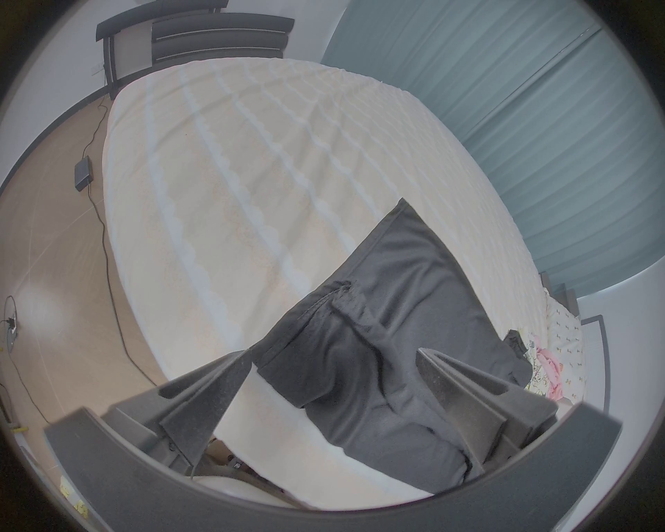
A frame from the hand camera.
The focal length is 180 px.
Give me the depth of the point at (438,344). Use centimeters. 20.9 cm
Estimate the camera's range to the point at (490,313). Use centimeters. 30.4 cm
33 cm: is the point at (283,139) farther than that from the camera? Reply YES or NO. NO
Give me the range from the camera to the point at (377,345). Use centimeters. 16.9 cm
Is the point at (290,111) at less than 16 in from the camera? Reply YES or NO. YES
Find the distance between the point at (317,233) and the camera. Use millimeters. 196 mm
